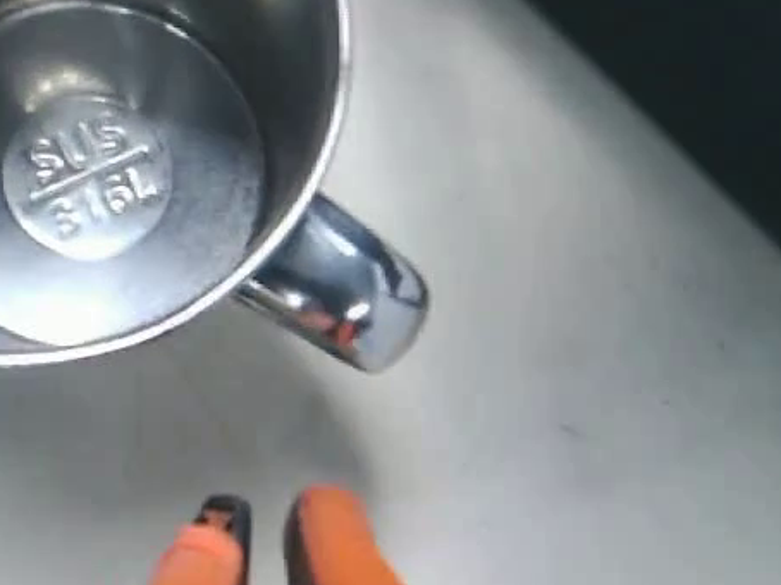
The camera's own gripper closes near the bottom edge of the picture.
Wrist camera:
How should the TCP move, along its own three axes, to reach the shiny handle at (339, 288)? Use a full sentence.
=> The TCP reaches the shiny handle at (339, 288) after a tool-frame translation of 0.4 inches to the right, 1.4 inches up and 0.6 inches forward.
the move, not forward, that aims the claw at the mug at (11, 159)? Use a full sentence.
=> To point right at the mug at (11, 159), I need to shift 2.2 inches to the left and 1.7 inches up.
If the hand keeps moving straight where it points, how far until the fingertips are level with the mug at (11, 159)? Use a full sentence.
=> The along-axis distance from the fingertips to the mug at (11, 159) works out to 3.3 inches.
